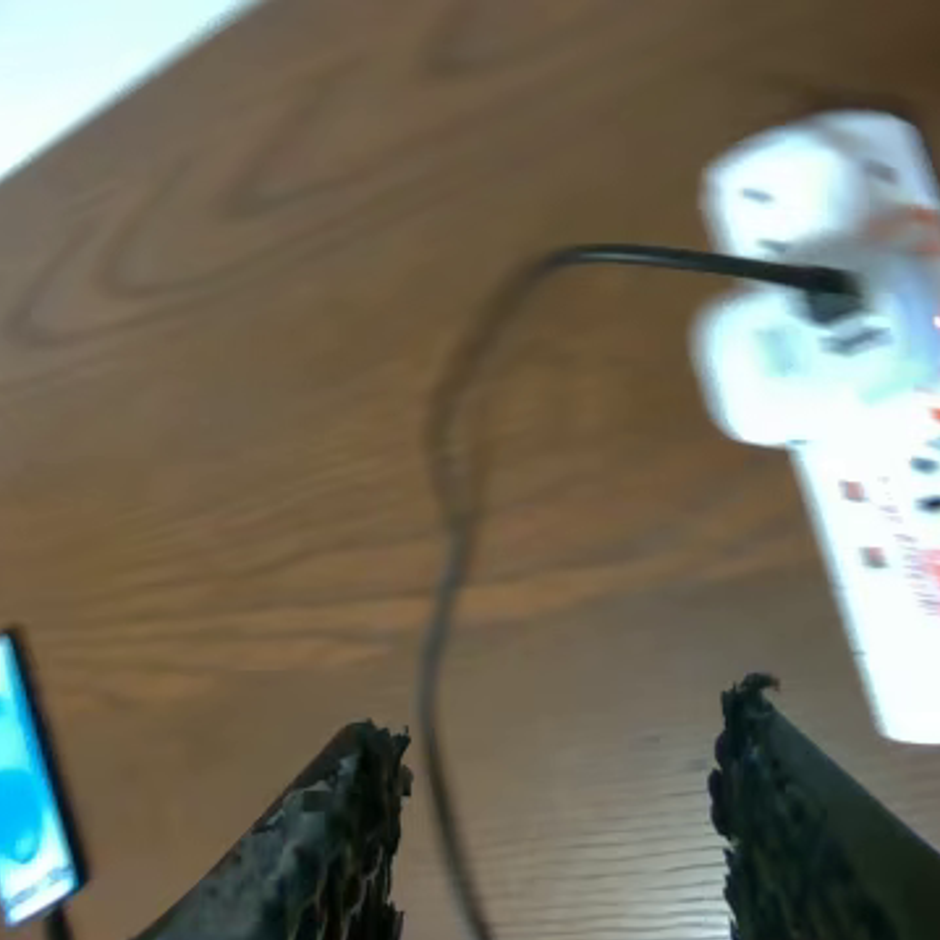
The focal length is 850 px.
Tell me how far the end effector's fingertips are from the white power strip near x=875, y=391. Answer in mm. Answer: 194 mm.
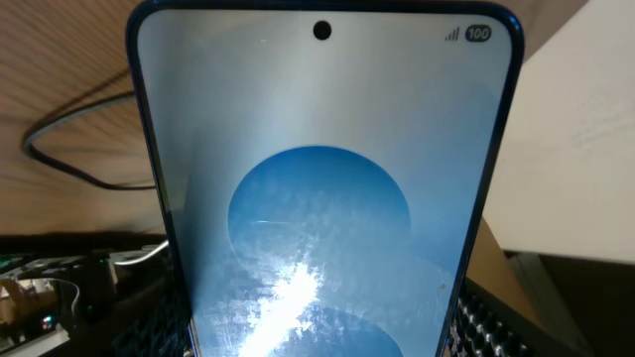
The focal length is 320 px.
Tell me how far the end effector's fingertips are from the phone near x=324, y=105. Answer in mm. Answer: 56 mm.
